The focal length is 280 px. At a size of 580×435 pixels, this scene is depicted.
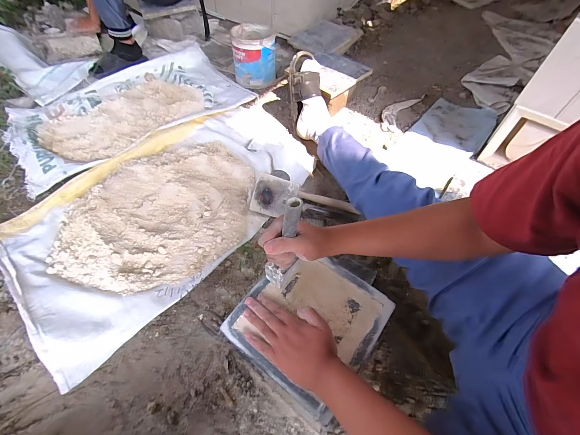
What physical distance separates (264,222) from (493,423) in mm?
609

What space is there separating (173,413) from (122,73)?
1258mm

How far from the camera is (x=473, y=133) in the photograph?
1033mm

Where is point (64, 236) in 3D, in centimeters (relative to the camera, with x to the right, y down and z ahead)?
(-58.1, 5.0, 71.8)

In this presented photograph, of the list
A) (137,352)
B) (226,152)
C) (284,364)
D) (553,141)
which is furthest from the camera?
(226,152)

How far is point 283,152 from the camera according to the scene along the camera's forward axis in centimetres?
90.9

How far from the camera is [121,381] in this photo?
0.580 meters

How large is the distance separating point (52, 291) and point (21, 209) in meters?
0.358

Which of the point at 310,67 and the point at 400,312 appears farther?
the point at 310,67

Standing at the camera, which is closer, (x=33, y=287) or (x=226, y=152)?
(x=33, y=287)

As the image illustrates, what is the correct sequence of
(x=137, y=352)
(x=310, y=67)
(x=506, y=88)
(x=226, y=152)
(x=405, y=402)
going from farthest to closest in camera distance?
(x=506, y=88) → (x=310, y=67) → (x=226, y=152) → (x=137, y=352) → (x=405, y=402)

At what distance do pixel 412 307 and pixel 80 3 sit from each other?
2.131 meters

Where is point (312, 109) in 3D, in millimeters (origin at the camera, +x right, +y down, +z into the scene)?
(75, -366, 948)

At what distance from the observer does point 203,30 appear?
4.811 ft

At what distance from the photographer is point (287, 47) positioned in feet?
4.695

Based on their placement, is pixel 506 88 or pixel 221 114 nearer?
pixel 221 114

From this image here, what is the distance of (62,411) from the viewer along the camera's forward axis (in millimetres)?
542

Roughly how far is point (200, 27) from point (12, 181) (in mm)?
1136

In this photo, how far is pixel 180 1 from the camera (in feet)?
4.147

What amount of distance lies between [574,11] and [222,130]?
238.2 cm

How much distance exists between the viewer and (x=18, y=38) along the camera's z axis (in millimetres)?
1194

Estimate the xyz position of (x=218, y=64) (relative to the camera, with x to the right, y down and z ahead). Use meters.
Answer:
(-0.336, -0.718, 1.310)

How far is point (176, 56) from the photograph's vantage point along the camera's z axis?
1233mm
